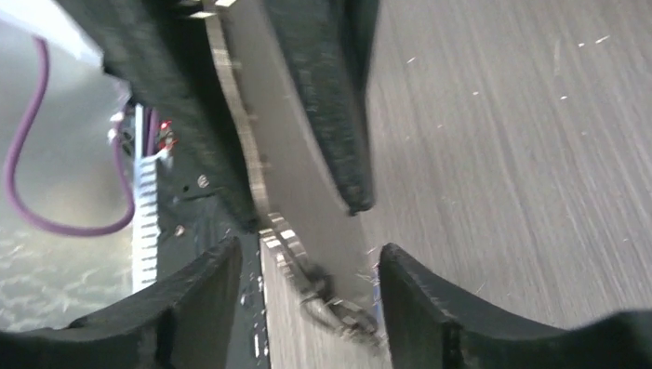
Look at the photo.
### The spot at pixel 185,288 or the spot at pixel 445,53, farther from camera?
spot at pixel 445,53

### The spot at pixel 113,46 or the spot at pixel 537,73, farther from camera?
spot at pixel 537,73

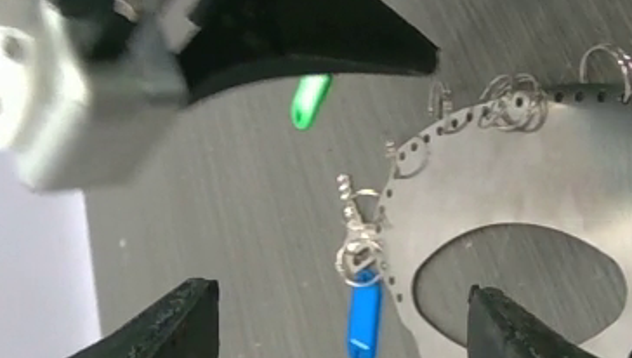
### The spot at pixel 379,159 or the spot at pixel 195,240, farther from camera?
spot at pixel 195,240

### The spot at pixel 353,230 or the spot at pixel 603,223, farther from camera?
spot at pixel 353,230

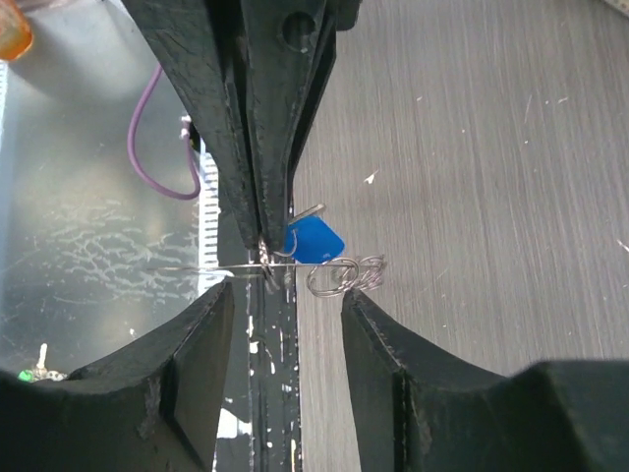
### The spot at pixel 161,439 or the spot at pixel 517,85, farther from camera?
spot at pixel 517,85

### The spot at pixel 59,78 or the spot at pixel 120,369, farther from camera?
spot at pixel 59,78

